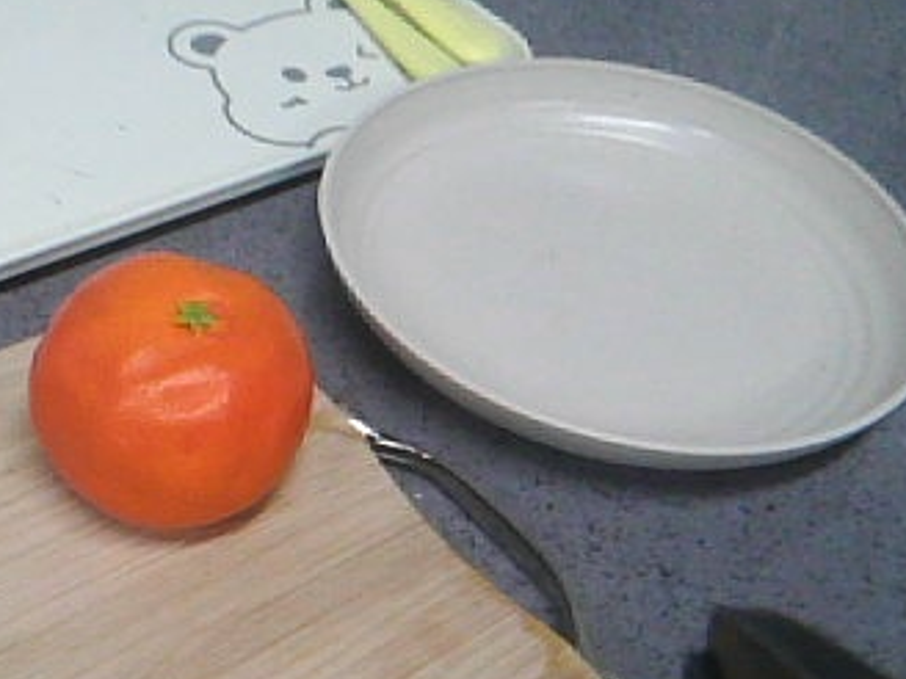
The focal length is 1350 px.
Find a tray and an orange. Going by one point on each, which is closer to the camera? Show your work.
Tray: at (15, 62), depth ≈ 51.9 cm
Orange: at (175, 365), depth ≈ 32.2 cm
Depths: 32.2 < 51.9
Closer to the camera: orange
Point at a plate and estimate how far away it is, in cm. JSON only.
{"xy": [617, 255], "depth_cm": 46.6}
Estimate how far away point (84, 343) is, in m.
0.328
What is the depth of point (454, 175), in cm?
48.6
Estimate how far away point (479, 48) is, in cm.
54.0
